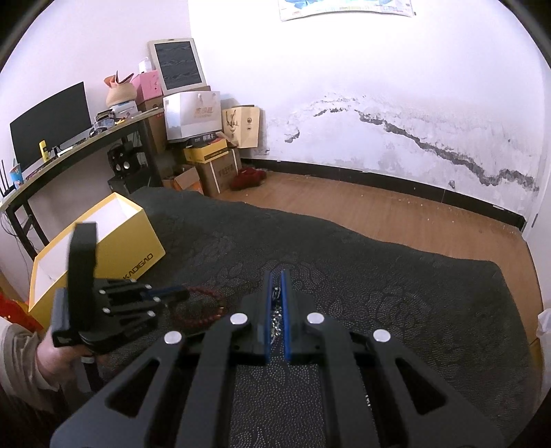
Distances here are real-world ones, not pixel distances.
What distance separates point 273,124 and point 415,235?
1.259 meters

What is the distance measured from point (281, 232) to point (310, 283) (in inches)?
5.01

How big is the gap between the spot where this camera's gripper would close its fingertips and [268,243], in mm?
242

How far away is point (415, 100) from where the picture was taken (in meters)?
0.899

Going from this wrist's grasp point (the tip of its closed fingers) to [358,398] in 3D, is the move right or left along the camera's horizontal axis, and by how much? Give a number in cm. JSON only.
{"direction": "right", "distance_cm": 2.1}

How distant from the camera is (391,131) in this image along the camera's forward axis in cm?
110.6

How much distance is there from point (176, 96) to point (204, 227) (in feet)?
4.037

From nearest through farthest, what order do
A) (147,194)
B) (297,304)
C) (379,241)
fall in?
(297,304), (379,241), (147,194)

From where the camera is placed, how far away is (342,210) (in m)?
1.208

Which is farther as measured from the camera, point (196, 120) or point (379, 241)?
point (196, 120)

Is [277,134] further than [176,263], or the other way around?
[277,134]

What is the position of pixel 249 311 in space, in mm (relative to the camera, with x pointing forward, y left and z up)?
(87, 12, -37)

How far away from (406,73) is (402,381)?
56.18 inches

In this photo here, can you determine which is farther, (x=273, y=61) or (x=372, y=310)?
(x=273, y=61)

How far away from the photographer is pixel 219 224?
0.438 metres

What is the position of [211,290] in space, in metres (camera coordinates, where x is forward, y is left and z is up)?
(0.299, 0.099, -0.096)

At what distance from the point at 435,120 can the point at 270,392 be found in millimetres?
1453

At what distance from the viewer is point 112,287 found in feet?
0.625

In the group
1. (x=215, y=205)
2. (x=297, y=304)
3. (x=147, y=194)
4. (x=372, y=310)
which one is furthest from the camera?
(x=147, y=194)

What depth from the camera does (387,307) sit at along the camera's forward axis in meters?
0.237

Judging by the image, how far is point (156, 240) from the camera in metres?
0.349

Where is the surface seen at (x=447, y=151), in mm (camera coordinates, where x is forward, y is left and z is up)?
(946, -1065, 471)

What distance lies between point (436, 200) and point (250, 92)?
5.263 ft

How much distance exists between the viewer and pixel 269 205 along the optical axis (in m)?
1.346

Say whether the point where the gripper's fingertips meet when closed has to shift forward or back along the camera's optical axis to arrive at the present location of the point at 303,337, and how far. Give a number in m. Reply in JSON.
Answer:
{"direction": "back", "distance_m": 0.057}

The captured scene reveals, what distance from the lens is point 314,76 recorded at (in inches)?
44.80

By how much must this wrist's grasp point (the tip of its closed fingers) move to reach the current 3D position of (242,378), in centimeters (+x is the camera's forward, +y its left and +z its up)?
(6.1, 3.9, -13.2)
